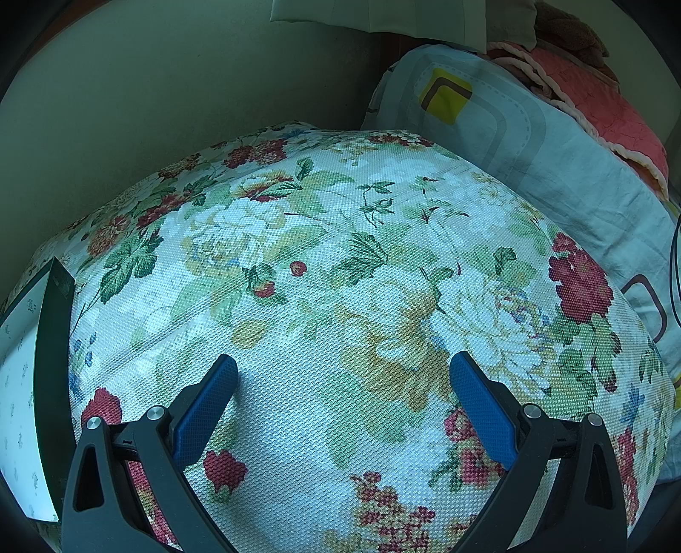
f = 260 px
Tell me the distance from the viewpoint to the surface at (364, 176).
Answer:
20.3 centimetres.
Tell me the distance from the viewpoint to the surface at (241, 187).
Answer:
19.9 centimetres.
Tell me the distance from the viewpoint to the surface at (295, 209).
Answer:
17.8 centimetres.
